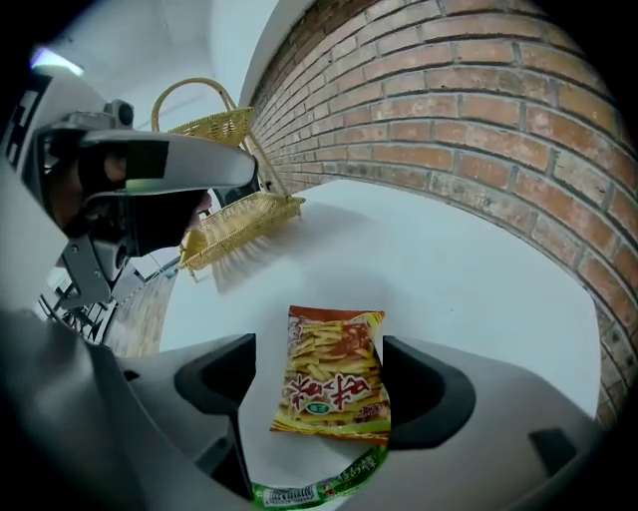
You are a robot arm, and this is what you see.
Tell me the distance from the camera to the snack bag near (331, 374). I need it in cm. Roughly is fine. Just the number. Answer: 8
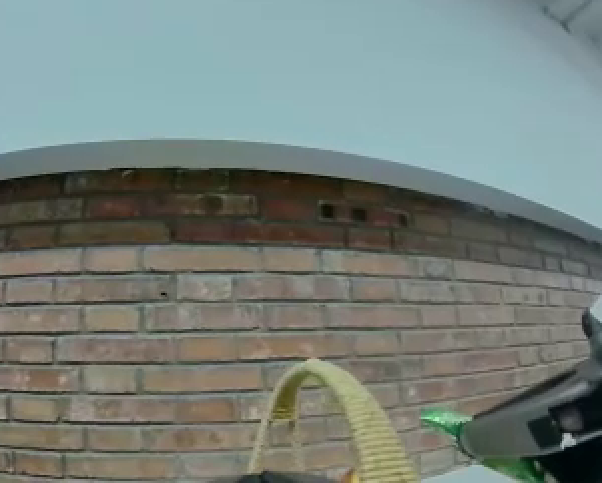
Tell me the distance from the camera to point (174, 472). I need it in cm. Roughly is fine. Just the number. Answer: 43
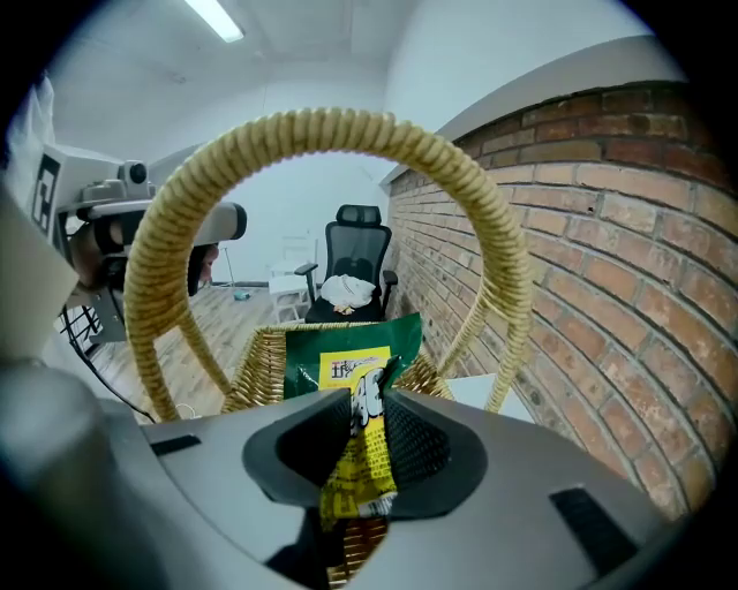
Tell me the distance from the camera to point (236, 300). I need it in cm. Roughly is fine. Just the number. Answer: 203
